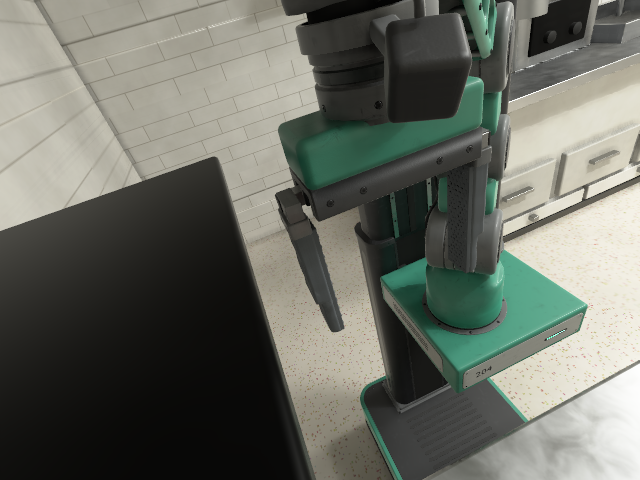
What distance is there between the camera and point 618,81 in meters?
1.803

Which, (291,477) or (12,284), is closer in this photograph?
(291,477)

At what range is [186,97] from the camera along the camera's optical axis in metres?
2.126

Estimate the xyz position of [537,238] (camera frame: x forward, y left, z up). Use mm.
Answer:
(2069, -1347, 9)

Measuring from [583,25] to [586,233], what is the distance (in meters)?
1.134

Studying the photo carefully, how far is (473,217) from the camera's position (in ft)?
0.809

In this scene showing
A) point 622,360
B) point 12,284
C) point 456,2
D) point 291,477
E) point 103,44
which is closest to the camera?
point 291,477

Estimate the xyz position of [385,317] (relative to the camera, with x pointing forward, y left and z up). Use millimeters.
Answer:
(925, -181, -215)

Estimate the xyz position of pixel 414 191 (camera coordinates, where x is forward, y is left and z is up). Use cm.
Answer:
(73.4, -20.8, 10.7)

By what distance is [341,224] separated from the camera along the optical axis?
8.856 ft

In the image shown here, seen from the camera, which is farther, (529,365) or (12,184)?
(529,365)

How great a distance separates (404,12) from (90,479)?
0.277 m

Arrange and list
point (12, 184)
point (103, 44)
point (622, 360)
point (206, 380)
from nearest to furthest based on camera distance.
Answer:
point (206, 380) → point (12, 184) → point (622, 360) → point (103, 44)

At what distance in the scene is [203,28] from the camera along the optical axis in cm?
198.0

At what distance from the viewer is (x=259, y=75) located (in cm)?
220.3

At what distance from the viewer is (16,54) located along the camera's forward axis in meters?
1.310

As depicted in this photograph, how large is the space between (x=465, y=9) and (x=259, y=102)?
2230 millimetres

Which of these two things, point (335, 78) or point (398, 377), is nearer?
point (335, 78)

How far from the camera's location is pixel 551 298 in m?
0.657

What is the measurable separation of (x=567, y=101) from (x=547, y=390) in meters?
1.444

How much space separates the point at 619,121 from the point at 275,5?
2161 millimetres

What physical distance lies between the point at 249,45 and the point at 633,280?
8.234 ft

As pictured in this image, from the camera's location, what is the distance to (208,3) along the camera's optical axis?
193.1cm
